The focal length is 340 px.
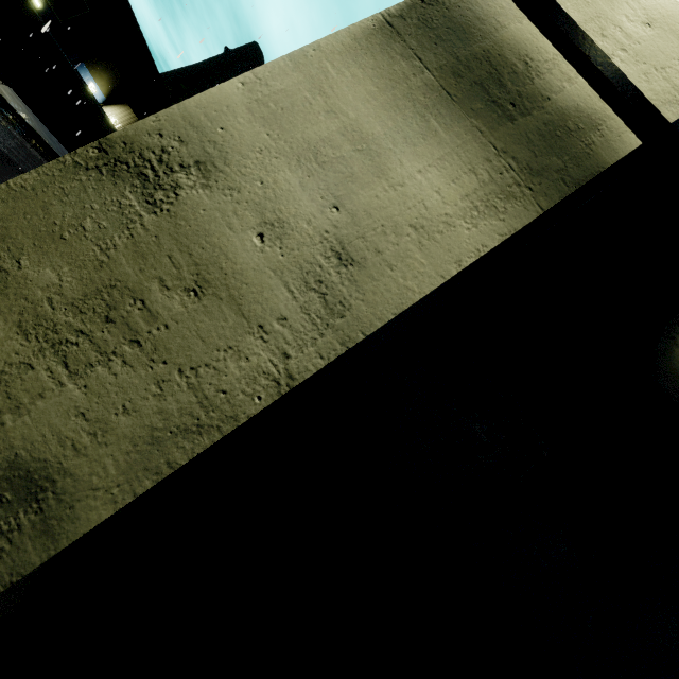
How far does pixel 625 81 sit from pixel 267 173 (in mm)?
1267

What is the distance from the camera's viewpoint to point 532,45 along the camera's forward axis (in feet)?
4.01

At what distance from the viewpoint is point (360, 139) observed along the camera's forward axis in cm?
106

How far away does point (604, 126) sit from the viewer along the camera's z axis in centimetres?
118

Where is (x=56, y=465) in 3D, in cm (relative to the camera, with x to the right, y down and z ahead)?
(-66, 29, 79)

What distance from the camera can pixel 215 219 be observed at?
37.6 inches

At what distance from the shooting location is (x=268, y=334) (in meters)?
0.90

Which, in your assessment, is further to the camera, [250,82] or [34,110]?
[34,110]

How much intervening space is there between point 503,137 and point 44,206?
1387 millimetres

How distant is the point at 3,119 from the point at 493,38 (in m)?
23.8

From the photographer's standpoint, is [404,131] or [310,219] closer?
[310,219]

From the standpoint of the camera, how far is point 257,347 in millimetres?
893

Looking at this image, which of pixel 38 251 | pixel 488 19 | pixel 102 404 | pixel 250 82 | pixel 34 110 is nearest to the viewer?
pixel 102 404

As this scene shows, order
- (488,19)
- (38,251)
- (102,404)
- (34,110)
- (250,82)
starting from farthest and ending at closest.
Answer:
(34,110) → (488,19) → (250,82) → (38,251) → (102,404)

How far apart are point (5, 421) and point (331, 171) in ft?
3.47

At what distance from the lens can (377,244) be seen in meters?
0.99

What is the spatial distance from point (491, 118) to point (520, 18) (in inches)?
18.8

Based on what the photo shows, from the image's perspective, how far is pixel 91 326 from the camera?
86 cm

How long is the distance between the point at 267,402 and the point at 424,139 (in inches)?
37.4

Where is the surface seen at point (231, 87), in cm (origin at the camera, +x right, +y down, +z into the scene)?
(-33, -78, 105)

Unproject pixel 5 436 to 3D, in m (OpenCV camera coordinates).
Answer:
(-0.78, 0.23, 0.79)

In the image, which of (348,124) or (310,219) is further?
(348,124)

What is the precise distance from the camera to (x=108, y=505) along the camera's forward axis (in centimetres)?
78
